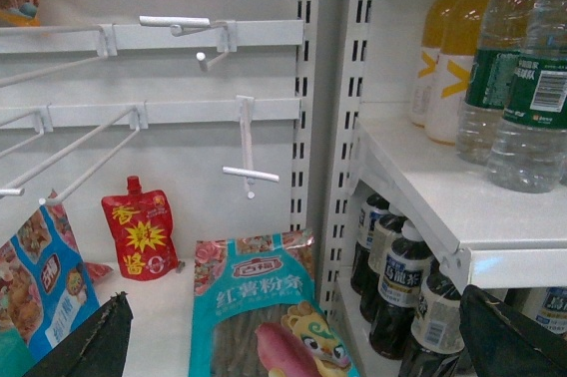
Q1. In the camera on the hand, the sweet-potato noodle packet is how much up or down from the gripper center line in mm?
A1. 287 down

Q2. What's the camera's distance to the sweet-potato noodle packet in mm?
A2. 446

